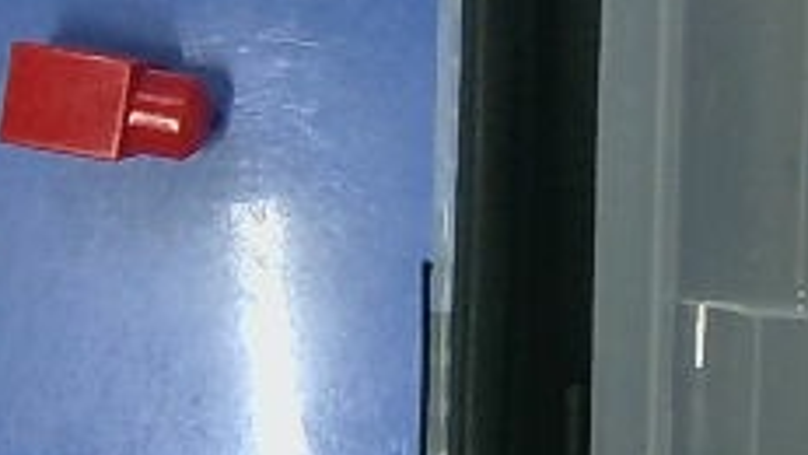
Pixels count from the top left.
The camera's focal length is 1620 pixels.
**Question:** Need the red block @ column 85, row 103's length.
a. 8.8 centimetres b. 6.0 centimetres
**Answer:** b

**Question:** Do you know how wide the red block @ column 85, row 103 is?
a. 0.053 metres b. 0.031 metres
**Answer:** b

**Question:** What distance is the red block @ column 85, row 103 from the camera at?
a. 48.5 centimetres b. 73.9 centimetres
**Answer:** a

